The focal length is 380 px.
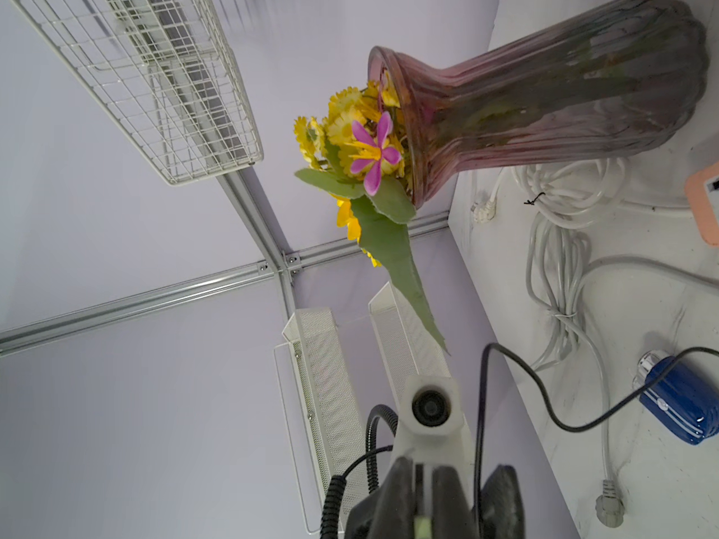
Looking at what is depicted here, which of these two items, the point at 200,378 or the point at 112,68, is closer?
the point at 112,68

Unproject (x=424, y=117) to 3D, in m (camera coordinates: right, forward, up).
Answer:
(0.038, 0.210, 0.080)

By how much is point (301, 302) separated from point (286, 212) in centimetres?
20.4

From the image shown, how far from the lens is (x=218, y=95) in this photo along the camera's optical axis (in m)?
0.474

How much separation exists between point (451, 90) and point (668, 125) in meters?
0.167

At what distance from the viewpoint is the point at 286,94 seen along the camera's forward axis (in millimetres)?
534

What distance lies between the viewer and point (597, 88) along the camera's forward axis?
23.1cm

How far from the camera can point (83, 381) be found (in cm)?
82.4

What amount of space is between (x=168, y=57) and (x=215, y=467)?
0.633 meters

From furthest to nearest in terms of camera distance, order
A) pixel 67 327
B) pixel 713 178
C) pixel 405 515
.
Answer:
pixel 67 327 → pixel 713 178 → pixel 405 515

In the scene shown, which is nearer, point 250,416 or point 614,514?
point 614,514

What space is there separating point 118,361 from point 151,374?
7.2 centimetres

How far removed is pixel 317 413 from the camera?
0.714 meters

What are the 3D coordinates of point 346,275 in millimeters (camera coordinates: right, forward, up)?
(-22, 888, -13)

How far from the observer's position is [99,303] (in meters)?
0.842

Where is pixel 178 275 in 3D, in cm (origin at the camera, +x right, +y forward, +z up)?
(-35.5, 83.1, -1.2)

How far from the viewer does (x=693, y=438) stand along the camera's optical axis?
27.0 centimetres

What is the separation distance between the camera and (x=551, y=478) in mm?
669

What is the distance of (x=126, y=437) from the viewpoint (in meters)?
0.777

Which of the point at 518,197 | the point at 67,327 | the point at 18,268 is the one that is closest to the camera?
the point at 518,197

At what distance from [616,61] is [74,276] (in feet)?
2.780

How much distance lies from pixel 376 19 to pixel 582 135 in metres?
0.326

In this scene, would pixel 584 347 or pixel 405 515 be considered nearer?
pixel 405 515
